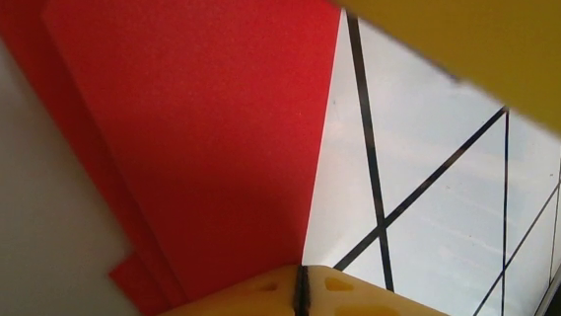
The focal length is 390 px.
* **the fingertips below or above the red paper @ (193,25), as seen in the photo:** below
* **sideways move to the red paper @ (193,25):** left 0.7 in
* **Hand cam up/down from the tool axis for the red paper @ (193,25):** up
